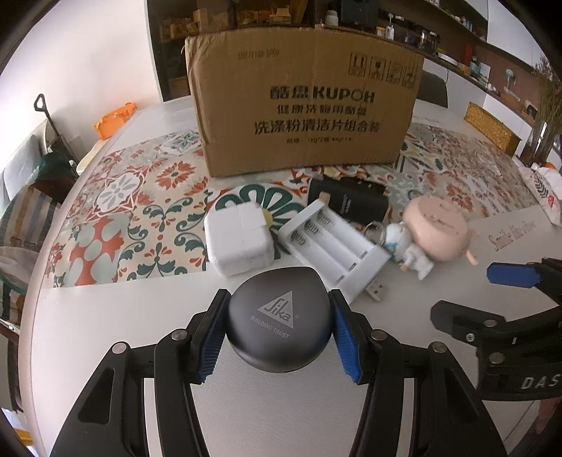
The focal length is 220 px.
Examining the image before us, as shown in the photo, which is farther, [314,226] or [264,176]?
[264,176]

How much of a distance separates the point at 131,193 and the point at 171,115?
0.293 metres

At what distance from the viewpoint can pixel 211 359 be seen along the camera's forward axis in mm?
77

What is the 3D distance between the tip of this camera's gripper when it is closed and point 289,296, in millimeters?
31

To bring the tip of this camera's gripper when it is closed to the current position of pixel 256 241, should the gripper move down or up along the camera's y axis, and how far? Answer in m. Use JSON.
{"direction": "up", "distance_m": 0.033}

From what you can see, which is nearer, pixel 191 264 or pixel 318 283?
pixel 318 283

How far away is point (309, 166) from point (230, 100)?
11.4 cm

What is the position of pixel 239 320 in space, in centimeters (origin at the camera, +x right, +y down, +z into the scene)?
(-1.8, 3.7, 9.4)

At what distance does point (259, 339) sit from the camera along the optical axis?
0.290ft

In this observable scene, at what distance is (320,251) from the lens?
0.158m

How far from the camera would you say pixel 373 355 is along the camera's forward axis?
0.223 ft

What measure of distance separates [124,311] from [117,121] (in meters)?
1.478

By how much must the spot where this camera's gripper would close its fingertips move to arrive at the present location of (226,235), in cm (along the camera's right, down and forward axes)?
(-3.5, -3.7, 1.2)

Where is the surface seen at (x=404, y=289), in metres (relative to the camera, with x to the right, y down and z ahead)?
(0.098, 0.039, 0.146)

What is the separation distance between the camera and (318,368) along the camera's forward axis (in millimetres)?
116

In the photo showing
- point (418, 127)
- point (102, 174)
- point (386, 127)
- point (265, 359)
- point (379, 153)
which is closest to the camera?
point (265, 359)

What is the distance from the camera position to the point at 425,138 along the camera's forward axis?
32.5 cm

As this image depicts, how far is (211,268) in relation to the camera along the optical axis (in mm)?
161

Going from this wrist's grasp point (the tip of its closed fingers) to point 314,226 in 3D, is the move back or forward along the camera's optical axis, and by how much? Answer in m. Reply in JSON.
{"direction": "forward", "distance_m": 0.038}

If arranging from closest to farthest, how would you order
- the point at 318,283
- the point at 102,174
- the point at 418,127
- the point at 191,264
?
the point at 318,283 < the point at 191,264 < the point at 102,174 < the point at 418,127

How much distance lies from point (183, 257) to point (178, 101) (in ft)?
1.812

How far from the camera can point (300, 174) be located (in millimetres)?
229

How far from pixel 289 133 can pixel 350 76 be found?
0.276 feet

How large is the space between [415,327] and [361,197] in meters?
0.113

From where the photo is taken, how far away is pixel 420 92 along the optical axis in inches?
22.93

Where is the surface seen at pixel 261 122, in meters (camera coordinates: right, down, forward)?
(-0.016, -0.107, 0.179)

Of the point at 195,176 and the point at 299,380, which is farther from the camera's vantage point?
the point at 195,176
